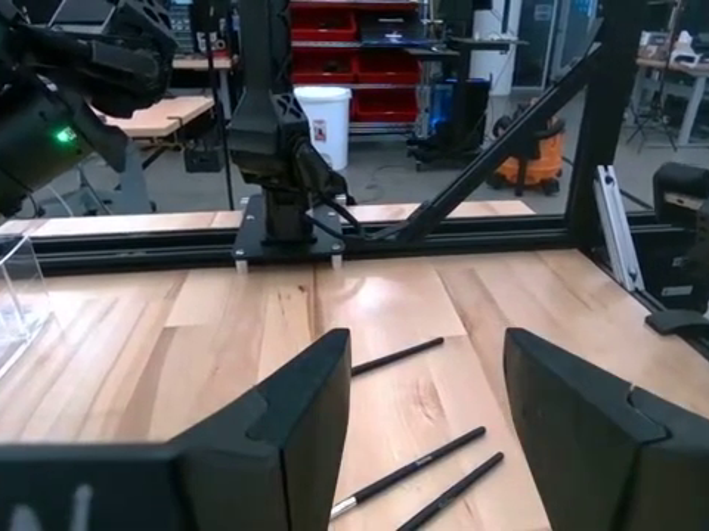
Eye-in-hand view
> I need to know which of the spot at 662,226 and the spot at 449,25 is farther from the camera.
spot at 449,25
> What's the z-distance of the spot at 207,425 from the camera (centimetres)? Digits only.
6.6
> What's the length of the vector from the spot at 662,226 to the spot at 275,121 (centimetres)? Digits only.
51.0
> Need depth of the spot at 257,73 from the camera. In centimetres, please. Digits only.
47.2
> Which sits in front relative to the camera, the spot at 299,363 or the spot at 627,95?
spot at 299,363
